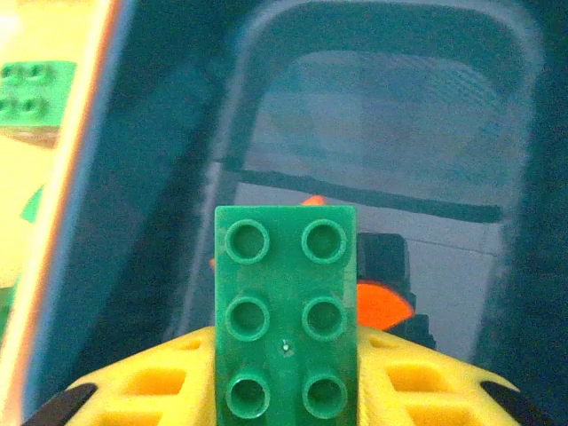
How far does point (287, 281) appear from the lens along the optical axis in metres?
0.07

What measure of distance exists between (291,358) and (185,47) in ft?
0.43

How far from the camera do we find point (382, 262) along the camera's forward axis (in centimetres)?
14.9

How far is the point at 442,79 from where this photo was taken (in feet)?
0.50

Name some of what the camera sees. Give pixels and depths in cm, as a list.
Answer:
- yellow-orange tub [62,204]: 11.5 cm

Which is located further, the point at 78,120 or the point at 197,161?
the point at 197,161

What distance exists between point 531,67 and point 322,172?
0.310 ft

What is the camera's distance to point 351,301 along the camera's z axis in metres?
0.07

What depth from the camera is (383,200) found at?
0.498 feet

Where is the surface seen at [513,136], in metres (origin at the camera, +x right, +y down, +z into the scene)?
(0.096, -0.032, 0.141)

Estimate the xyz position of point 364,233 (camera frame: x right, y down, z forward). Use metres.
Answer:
(0.037, 0.009, 0.152)

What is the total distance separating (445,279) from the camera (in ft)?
0.47

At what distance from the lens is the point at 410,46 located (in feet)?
0.51

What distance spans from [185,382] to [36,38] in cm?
24.2

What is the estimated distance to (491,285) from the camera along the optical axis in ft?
0.45

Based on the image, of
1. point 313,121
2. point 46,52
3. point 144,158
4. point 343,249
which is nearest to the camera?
point 343,249

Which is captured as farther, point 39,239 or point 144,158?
point 144,158

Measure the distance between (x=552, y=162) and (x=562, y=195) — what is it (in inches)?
0.61
